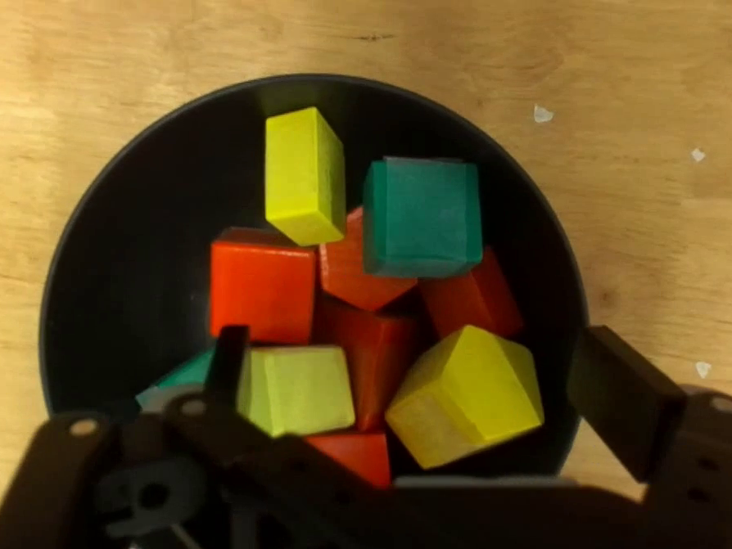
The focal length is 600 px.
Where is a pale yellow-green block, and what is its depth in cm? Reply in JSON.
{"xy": [307, 392], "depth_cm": 20.6}
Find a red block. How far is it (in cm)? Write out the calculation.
Position in the image: (262, 290)
Opposite edges: (211, 283), (316, 290)
Apparent size = √((316 − 211)² + (290 − 283)²) = 105 px
Actual size ≈ 3.8 cm
Depth = focal length × actual size / apparent size = 600 × 3.8 / 105 = 21.7 cm
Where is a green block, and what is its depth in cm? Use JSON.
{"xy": [425, 216], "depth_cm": 19.4}
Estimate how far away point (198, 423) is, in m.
0.109
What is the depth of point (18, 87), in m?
0.246
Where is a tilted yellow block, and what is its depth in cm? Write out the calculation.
Position in the image: (470, 389)
Opposite edges: (388, 426), (533, 362)
Apparent size = √((533 − 388)² + (426 − 362)²) = 158 px
Actual size ≈ 5.4 cm
Depth = focal length × actual size / apparent size = 600 × 5.4 / 158 = 20.5 cm
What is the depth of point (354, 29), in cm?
23.7
